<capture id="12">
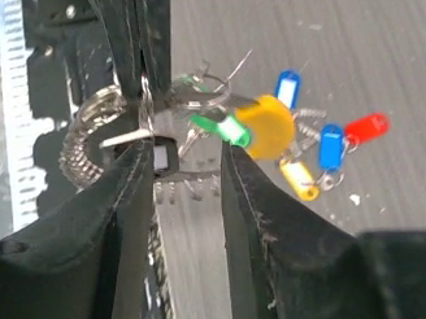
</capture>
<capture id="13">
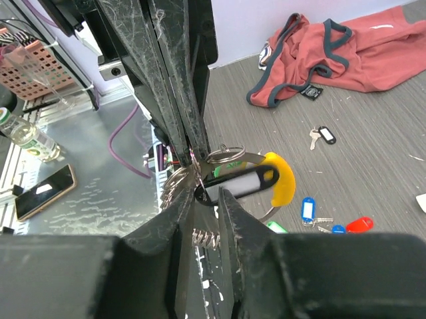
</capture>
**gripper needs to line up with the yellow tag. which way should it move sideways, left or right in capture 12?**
right

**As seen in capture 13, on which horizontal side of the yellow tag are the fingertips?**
left

